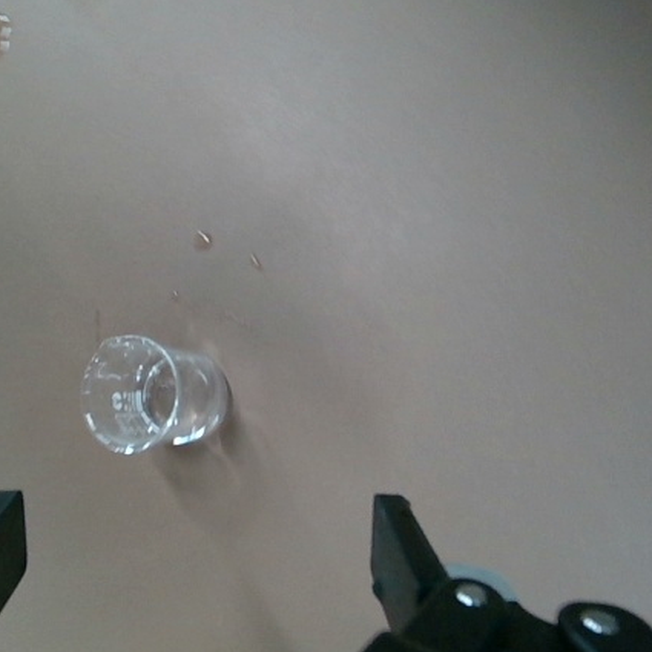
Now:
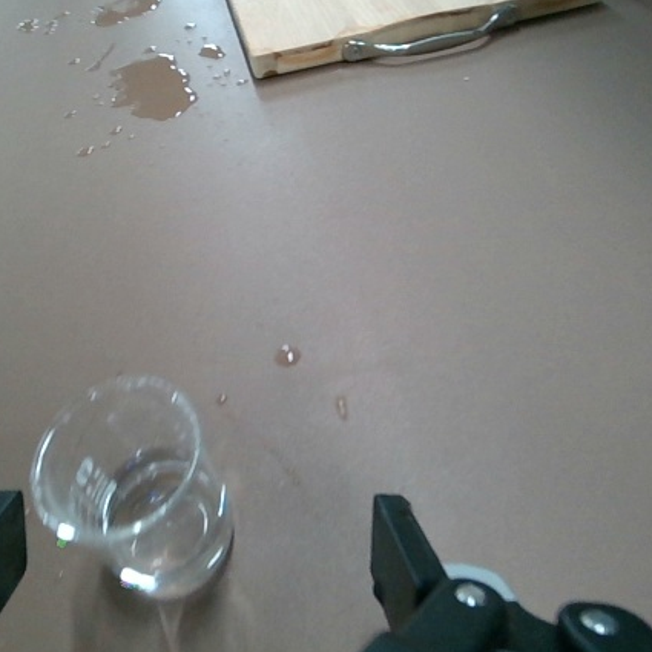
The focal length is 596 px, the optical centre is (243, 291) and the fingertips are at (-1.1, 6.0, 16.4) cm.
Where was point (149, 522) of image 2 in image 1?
[175, 408]
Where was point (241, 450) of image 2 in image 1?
[205, 324]
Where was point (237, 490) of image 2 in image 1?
[215, 352]
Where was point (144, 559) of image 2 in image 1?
[183, 422]
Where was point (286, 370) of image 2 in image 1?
[207, 252]
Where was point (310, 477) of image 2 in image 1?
[260, 323]
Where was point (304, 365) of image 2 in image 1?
[218, 242]
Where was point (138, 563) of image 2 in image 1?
[181, 428]
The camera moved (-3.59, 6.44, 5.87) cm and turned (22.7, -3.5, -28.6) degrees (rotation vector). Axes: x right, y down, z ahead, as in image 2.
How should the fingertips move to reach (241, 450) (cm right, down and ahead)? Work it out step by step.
Match in image 1: (205, 324)
Lens distortion: small
With the camera's turn undone = (205, 324) rotated by (-22.7, 3.5, 28.6) degrees = (164, 552)
Shift in y = 552 - 450 = 102 px
Pixels from centre = 552 - 291 = 261 px
Depth = (focal length * move down - pixels from centre * move ahead) / shift = (596 * 6.44 - 261 * 5.87) / 102 = (3838.24 - 1532.07) / 102 = 2306.17 / 102 = 22.6 cm
Right of the camera = (x - centre x) * depth / focal length = (241 - 243) * 22.6 / 596 = -0.1 cm
Down from the camera = (y - centre y) * depth / focal length = (450 - 291) * 22.6 / 596 = 6.0 cm
Offset = (right, down, depth) - fingertips = (-0.1, 6.0, 22.6) - (-1.1, 6.0, 16.4) = (1.0, 0.0, 6.2) cm
Would closing now pinch that exact spot? no
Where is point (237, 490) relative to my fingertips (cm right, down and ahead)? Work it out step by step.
Match in image 1: (215, 352)
Lens distortion: small
With the camera's turn undone = (215, 352) rotated by (-22.7, 3.5, 28.6) degrees = (157, 588)
Shift in y = 588 - 490 = 98 px
Pixels from centre = 588 - 291 = 297 px
Depth = (focal length * move down - pixels from centre * move ahead) / shift = (596 * 6.44 - 297 * 5.87) / 98 = (3838.24 - 1743.39) / 98 = 2094.85 / 98 = 21.4 cm
Right of the camera = (x - centre x) * depth / focal length = (237 - 243) * 21.4 / 596 = -0.2 cm
Down from the camera = (y - centre y) * depth / focal length = (490 - 291) * 21.4 / 596 = 7.1 cm
Offset = (right, down, depth) - fingertips = (-0.2, 7.1, 21.4) - (-1.1, 6.0, 16.4) = (0.9, 1.1, 5.0) cm
Would closing now pinch that exact spot? no
